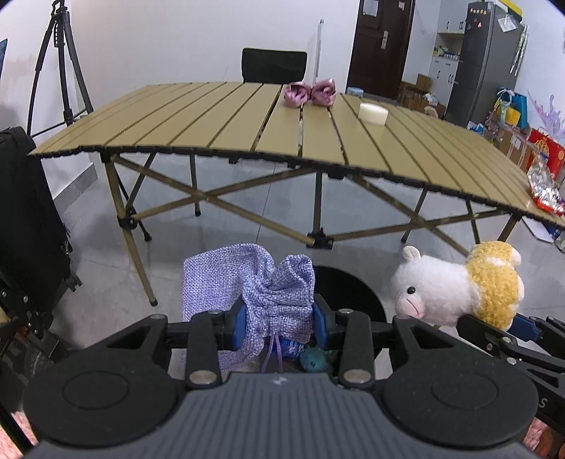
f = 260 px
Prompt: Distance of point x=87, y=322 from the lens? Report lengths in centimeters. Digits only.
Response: 59

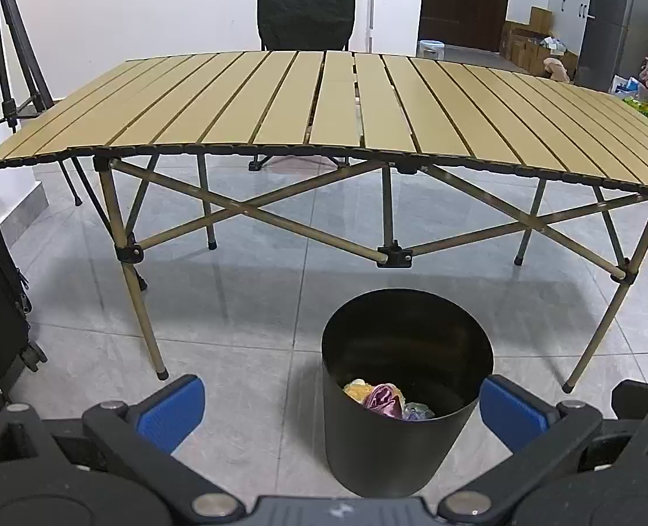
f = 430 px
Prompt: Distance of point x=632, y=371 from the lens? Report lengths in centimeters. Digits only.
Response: 79

